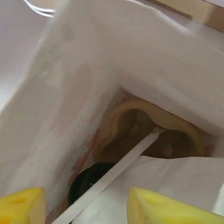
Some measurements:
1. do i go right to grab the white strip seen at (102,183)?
Yes
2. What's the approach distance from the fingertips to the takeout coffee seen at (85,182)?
About 4.0 in
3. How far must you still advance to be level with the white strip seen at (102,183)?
About 3.7 in
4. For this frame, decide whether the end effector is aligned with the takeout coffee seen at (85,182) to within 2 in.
No
